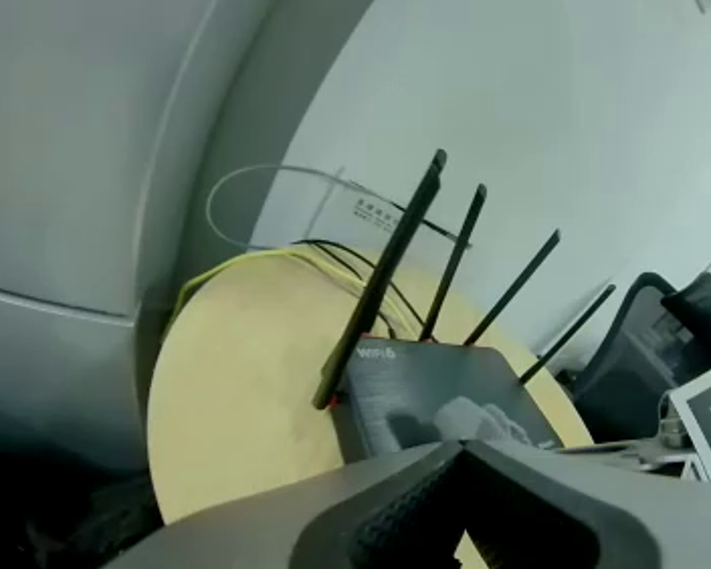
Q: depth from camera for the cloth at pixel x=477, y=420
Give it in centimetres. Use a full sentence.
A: The distance between the lens and the cloth at pixel x=477, y=420 is 20.6 centimetres.
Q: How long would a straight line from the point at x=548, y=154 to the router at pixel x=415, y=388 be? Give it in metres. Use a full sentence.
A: A string stretched from the point at x=548, y=154 to the router at pixel x=415, y=388 would measure 0.535 metres.
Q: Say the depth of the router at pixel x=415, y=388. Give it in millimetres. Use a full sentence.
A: In camera coordinates, the router at pixel x=415, y=388 has a depth of 272 millimetres.
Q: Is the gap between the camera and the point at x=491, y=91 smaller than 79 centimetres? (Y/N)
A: Y
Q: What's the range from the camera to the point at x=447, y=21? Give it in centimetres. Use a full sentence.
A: The camera is separated from the point at x=447, y=21 by 37.9 centimetres.
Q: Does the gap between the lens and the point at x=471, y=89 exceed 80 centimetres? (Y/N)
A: N
